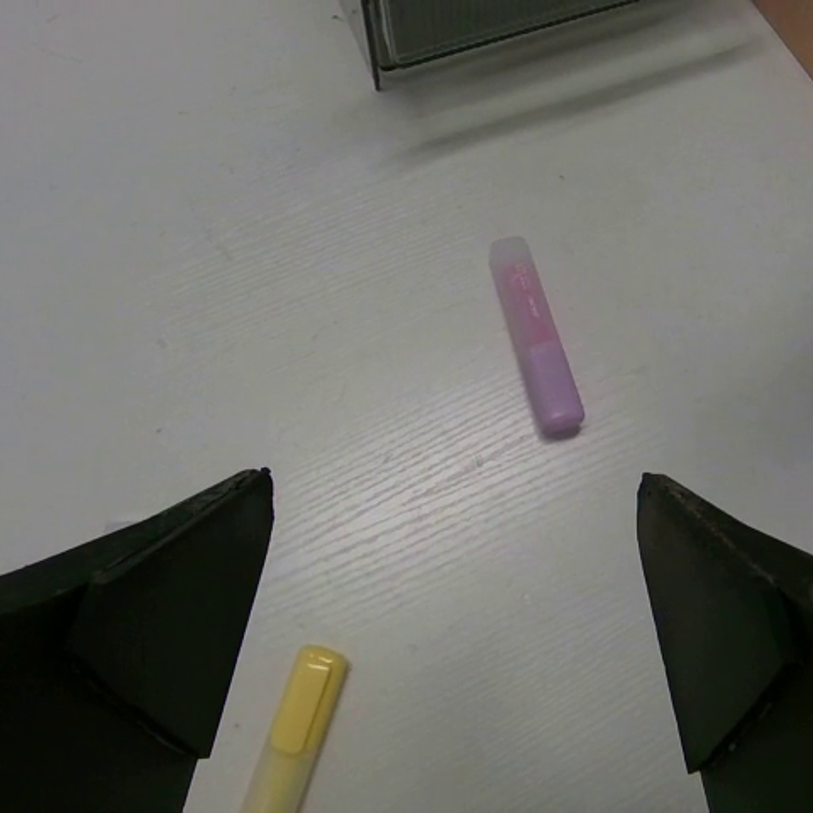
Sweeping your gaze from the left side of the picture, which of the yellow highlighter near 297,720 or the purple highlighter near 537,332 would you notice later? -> the purple highlighter
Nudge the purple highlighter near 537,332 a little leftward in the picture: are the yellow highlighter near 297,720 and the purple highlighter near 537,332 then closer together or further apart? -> closer together
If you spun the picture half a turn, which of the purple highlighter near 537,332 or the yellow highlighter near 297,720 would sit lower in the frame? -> the purple highlighter
